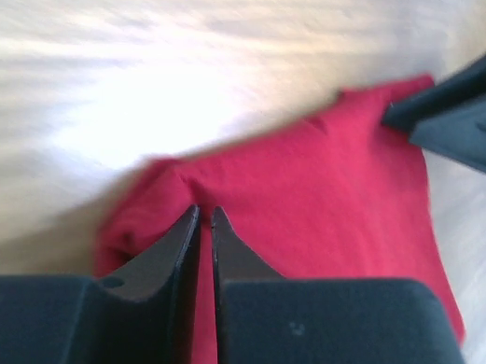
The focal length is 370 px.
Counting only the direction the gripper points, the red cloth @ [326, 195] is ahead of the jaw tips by 34 mm.
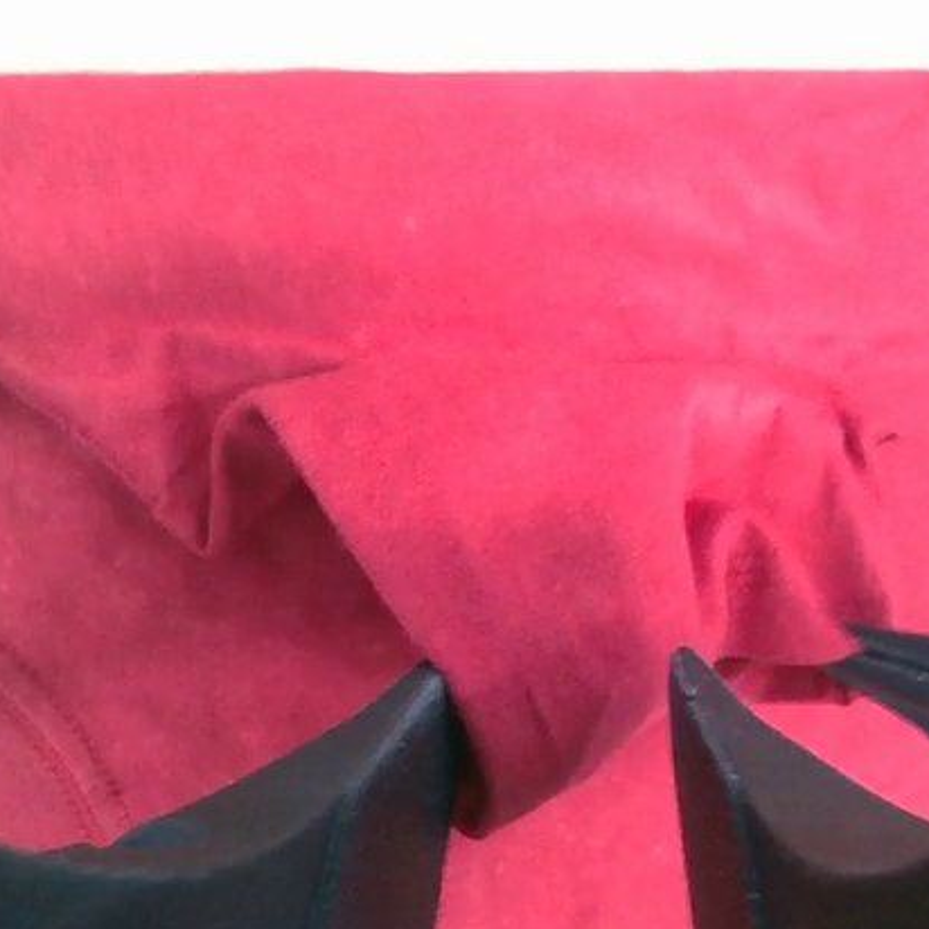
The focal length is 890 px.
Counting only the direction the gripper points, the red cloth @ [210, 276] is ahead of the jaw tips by 75 mm.
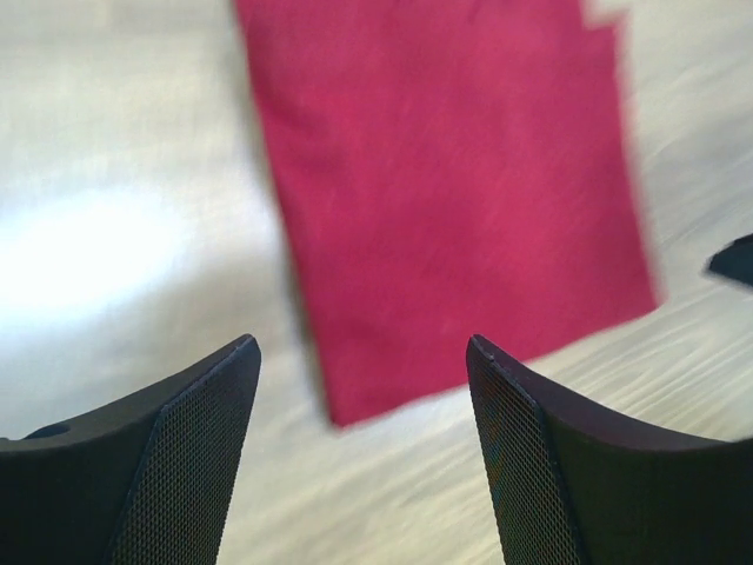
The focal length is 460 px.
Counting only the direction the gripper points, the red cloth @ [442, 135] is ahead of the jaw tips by 158 mm.
